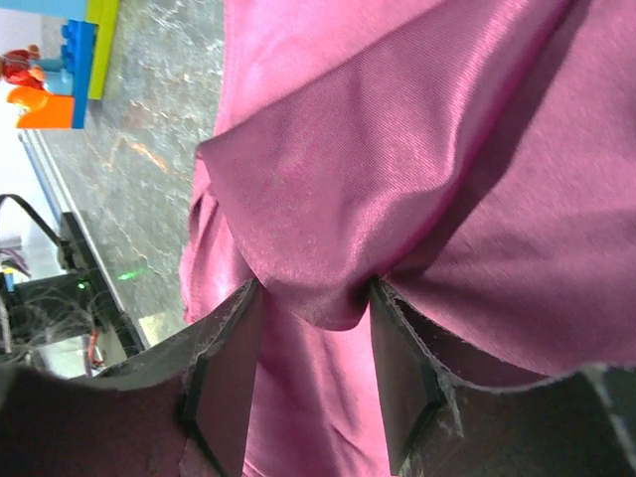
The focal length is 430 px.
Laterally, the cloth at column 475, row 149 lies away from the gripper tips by 4.5 cm to the right.
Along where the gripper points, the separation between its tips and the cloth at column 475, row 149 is 1.3 cm.
